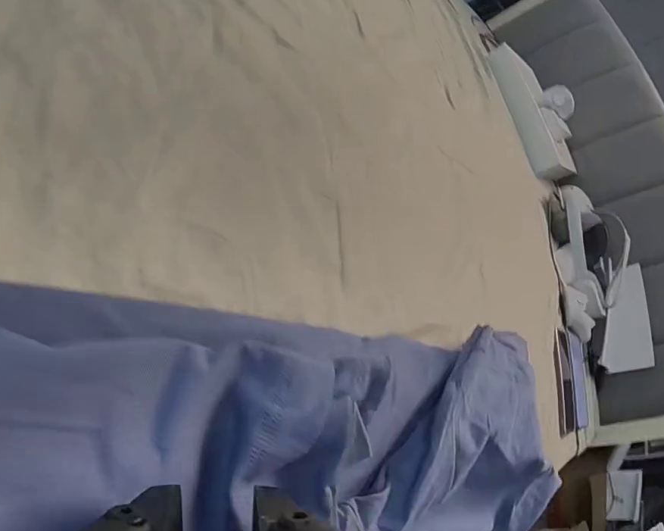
1. Compute the depth of pixel 138,107 in camera coordinates. (in meters) Roughly is fine.
0.18
2. camera to pixel 22,213 distance pls
(in meters) Roughly is fine.
0.13
3. Report the depth value at pixel 223,212. (in meters) Roughly is fine.
0.20
4. Out of pixel 462,253 and pixel 37,10, which one is the farther away?
pixel 462,253
5. depth from camera for pixel 176,165
(in meters) Roughly is fine.
0.19
